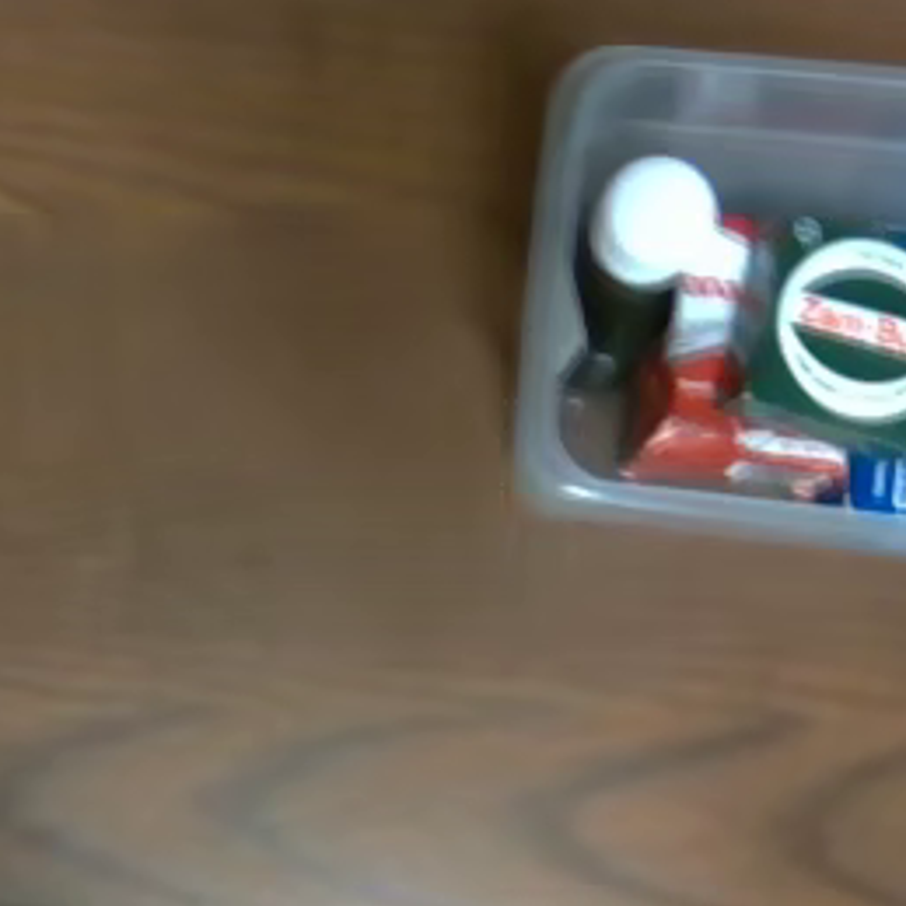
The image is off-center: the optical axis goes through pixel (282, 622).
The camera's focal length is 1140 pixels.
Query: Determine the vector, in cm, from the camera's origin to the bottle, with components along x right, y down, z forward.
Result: (9.8, -10.9, 30.4)
